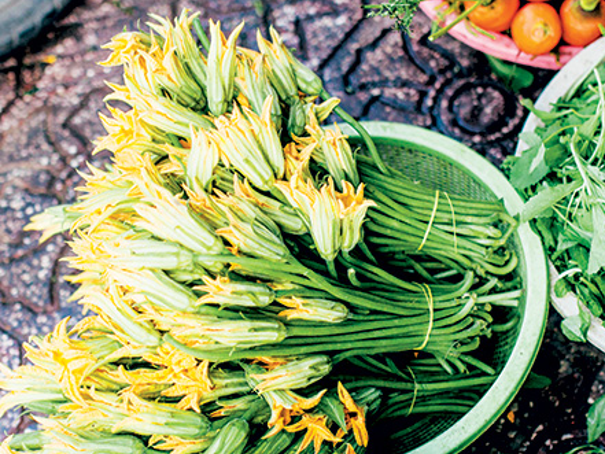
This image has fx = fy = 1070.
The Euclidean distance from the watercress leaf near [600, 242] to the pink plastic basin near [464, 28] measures 34.0 cm.
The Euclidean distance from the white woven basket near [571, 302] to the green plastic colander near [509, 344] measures 7.8 cm.
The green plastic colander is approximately 29.3 cm in width.
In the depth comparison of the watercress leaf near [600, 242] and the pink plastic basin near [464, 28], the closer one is the watercress leaf.
